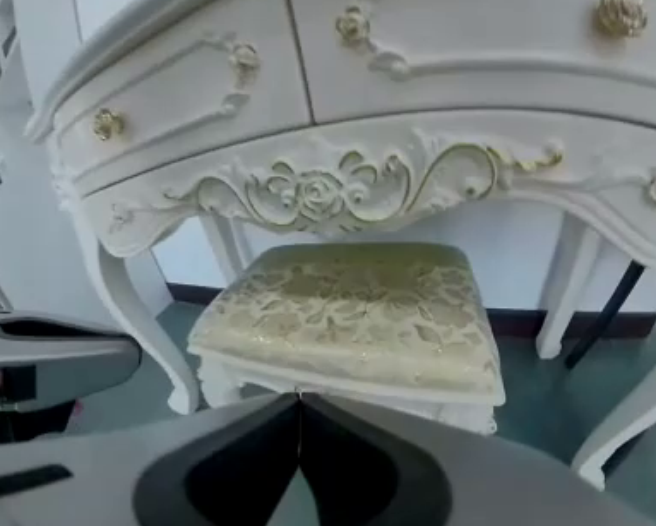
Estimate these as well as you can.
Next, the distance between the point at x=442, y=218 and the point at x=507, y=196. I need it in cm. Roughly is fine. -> approx. 48 centimetres
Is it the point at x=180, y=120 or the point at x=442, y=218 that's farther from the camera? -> the point at x=442, y=218
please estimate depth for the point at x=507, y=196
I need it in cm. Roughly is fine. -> approx. 15 centimetres
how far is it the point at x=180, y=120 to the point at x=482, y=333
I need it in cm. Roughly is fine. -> approx. 34 centimetres
